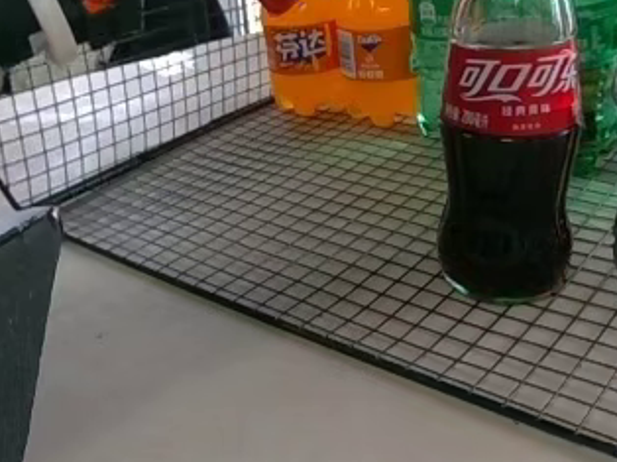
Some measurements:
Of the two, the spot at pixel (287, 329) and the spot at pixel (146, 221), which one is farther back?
the spot at pixel (146, 221)
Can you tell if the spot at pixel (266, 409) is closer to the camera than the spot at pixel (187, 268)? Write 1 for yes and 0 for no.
1
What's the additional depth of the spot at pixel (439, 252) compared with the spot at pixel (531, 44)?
6.1 centimeters
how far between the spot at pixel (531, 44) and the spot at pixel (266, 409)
16.7 centimeters
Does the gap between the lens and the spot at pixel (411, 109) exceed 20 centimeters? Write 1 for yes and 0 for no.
1
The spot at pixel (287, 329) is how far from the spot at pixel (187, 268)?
7.4 centimeters
